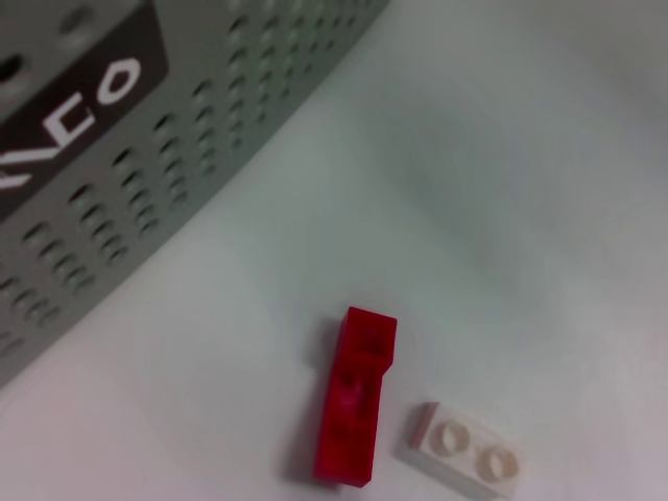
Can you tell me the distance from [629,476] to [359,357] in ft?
0.32

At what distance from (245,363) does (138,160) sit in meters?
0.08

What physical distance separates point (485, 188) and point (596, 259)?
0.04 m

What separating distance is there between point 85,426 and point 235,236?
0.07 meters

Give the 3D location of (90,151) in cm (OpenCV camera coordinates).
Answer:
(-3.9, -1.7, 10.6)

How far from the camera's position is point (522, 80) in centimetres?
23.4

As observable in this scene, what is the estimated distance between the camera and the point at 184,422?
0.18 meters

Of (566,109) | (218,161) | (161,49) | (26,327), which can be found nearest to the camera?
(161,49)

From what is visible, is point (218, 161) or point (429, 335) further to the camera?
point (429, 335)

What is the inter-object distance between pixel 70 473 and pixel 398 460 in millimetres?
92

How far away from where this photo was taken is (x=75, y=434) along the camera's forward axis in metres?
0.18

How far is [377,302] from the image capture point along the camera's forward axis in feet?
0.66

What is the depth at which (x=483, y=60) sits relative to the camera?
0.765 feet

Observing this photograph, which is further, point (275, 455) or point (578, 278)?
point (578, 278)

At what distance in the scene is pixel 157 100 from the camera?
11.2 cm

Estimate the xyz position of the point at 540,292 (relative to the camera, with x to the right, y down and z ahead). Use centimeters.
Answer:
(7.1, 1.3, 21.3)

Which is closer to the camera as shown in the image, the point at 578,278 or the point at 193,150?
the point at 193,150

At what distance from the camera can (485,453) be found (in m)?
0.19

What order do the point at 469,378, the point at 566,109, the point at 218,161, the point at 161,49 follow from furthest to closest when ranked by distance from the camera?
the point at 566,109, the point at 469,378, the point at 218,161, the point at 161,49

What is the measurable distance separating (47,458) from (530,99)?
19.6cm

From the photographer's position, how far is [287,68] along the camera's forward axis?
0.522 ft

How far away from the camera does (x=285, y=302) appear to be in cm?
19.7

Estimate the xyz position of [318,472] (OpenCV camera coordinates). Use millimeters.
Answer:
(-2, 60, 176)
